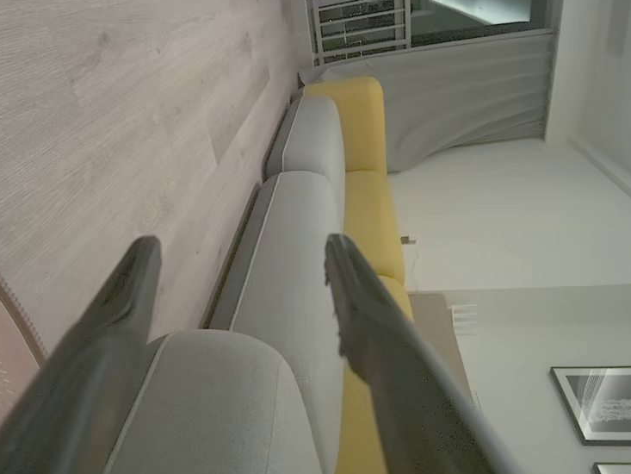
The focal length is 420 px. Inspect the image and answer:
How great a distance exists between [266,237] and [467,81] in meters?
2.951

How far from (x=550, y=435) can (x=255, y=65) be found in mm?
2305

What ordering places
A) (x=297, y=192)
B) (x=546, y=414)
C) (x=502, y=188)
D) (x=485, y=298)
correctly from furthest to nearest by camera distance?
(x=502, y=188), (x=485, y=298), (x=546, y=414), (x=297, y=192)

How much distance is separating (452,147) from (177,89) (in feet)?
11.404

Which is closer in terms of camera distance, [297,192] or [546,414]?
[297,192]

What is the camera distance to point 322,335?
1.185m

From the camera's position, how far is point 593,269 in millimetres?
2667

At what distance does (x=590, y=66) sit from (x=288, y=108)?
273.7cm

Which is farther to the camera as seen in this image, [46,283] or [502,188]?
[502,188]

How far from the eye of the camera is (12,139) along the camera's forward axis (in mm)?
542

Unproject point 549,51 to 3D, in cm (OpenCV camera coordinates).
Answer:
(194.7, -155.7, 363.7)

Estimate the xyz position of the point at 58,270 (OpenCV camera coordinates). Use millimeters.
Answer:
(-418, 56, 640)

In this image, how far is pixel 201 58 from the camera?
51.86 inches

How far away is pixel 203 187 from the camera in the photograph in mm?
1293

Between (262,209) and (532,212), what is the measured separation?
7.518 ft

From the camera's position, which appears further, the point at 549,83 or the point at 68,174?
the point at 549,83

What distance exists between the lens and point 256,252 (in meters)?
1.428

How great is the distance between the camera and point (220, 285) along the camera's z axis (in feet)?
4.602

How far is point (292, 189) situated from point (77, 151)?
3.812ft

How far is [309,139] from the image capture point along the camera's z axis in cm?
221.2

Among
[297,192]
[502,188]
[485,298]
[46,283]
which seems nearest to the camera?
[46,283]

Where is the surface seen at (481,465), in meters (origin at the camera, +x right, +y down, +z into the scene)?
(0.022, 0.031, 0.062)

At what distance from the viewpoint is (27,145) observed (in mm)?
569
